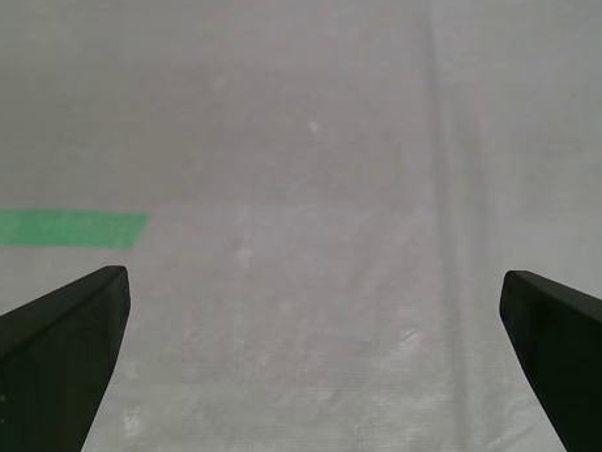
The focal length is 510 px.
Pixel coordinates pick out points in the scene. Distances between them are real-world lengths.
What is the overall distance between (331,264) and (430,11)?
0.556ft

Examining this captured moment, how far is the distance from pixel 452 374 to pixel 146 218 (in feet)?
0.575

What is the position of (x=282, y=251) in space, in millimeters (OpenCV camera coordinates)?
(-10, 13, 265)

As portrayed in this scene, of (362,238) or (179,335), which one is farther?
(362,238)

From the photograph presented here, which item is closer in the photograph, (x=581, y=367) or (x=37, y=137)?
(x=581, y=367)

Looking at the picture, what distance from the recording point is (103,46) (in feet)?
0.900

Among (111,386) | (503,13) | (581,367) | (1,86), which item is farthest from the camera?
(503,13)

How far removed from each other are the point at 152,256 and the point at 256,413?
0.093 metres

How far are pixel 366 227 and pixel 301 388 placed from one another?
8.9 cm

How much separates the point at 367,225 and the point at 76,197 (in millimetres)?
154

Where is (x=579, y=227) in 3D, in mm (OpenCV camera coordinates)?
(155, 1, 289)

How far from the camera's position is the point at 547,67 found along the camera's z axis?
308 mm

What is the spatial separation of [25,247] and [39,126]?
0.066m

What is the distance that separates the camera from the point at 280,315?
25.8 centimetres

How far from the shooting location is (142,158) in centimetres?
26.5

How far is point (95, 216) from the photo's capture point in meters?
0.255

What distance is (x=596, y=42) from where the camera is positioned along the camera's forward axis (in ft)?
1.035

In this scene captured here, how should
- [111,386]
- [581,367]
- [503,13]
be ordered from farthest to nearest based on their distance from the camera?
[503,13]
[111,386]
[581,367]

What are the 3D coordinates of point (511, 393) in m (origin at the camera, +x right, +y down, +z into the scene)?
(0.106, 0.085, 0.265)

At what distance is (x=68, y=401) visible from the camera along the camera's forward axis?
80mm

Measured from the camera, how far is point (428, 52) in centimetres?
30.0

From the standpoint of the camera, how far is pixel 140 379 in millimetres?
243

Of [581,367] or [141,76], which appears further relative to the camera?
[141,76]
